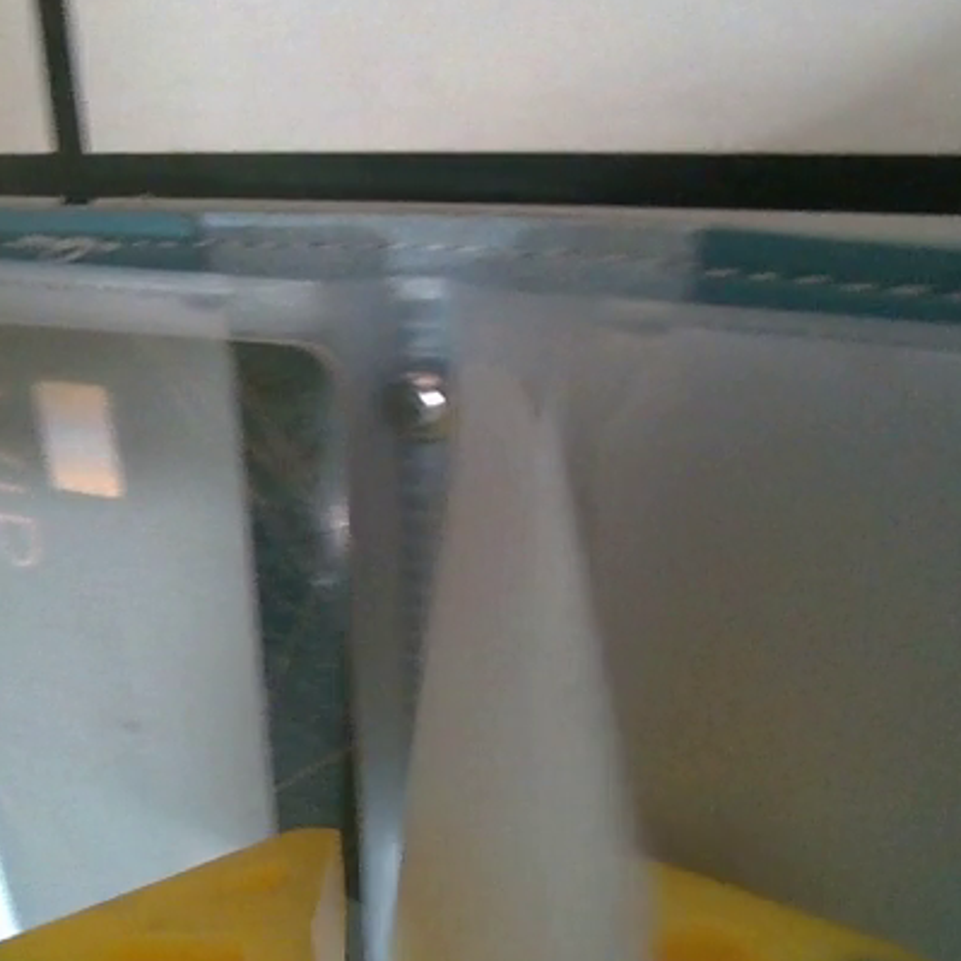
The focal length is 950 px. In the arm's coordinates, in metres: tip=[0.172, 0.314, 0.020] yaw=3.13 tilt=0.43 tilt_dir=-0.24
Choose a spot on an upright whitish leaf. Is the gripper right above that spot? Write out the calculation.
Upright whitish leaf: at (506, 661)
Going straight down, the gripper lands at: (429, 858)
Offset right in the image ≈ 0.009 m
Offset up in the image ≈ 0.026 m
Image right, in the arm's axes = (cos(yaw), sin(yaw)) = (cos(3.13), sin(3.13)) = (-1.000, 0.012)
Image up, in the arm's axes = (-sin(yaw), cos(yaw)) = (-0.012, -1.000)
Move = offset right · image right + offset up · image up = 0.009 · (-1.000, 0.012) + 0.026 · (-0.012, -1.000) = (-0.009, -0.026) m
Target = tip + move = (0.172, 0.314) + (-0.009, -0.026) = (0.163, 0.288) m
Length of the move = √((-0.009)² + (-0.026)²) = 0.028 m
Lined up (within 0.02 m)? 0.028 ≥ 0.02, so no
